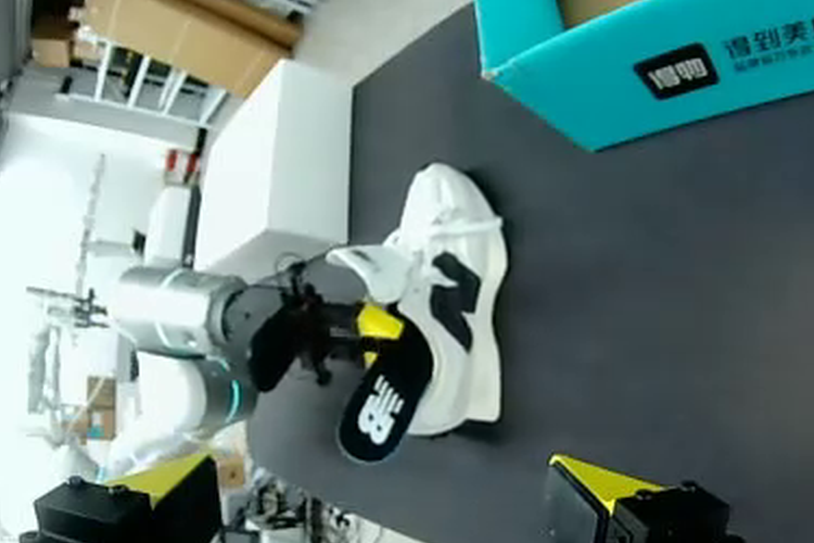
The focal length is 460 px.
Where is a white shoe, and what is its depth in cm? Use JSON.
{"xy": [441, 266], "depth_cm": 43.9}
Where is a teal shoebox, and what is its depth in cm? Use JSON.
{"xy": [621, 59], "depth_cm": 25.2}
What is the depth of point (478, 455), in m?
0.458
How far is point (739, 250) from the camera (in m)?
0.275
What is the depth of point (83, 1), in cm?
294.8
